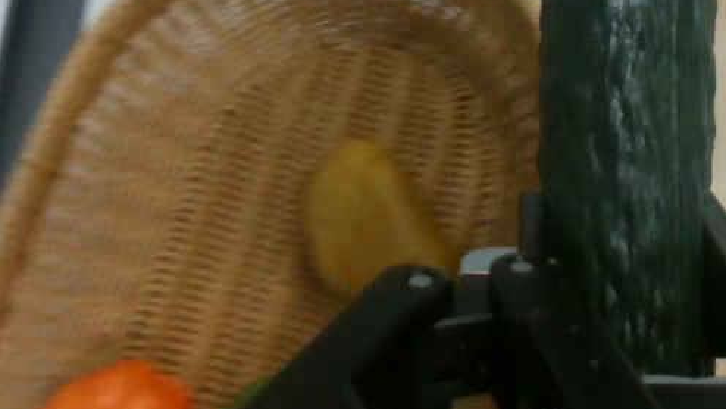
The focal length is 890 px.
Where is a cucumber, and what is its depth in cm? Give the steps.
Position in the image: (634, 63)
Edge pixels: (543, 44), (714, 50)
Apparent span = sqrt((714 - 543)^2 + (50 - 44)^2) = 171 px
Actual span: about 3.0 cm
Distance = focal length * actual span / apparent span = 890 * 3.0 / 171 = 15.6 cm
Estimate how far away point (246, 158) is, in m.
0.47
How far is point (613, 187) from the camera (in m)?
0.15
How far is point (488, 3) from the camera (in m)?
0.42
